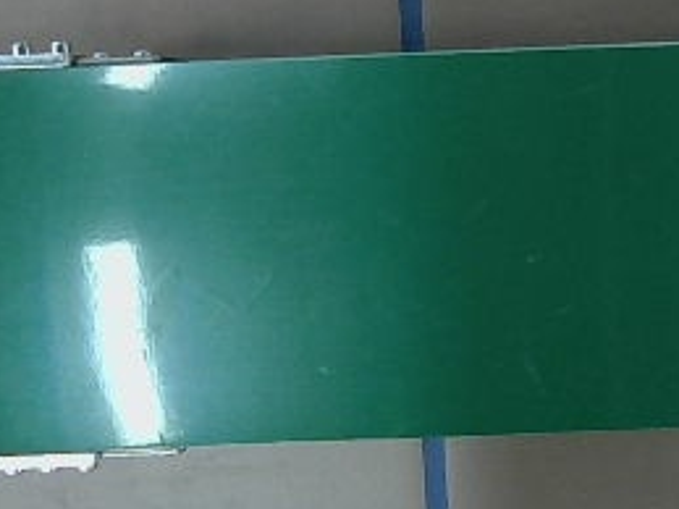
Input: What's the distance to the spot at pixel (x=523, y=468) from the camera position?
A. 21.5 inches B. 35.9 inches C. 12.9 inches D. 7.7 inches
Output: A
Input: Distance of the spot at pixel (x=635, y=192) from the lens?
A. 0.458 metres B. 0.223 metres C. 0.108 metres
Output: A
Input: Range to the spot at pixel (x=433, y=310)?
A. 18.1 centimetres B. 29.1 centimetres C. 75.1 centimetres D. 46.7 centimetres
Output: D
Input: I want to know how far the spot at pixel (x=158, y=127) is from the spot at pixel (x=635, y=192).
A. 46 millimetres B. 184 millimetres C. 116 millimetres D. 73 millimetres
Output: B
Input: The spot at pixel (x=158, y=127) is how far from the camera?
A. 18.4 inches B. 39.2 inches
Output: A
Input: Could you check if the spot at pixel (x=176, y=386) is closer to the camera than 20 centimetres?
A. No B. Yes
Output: A
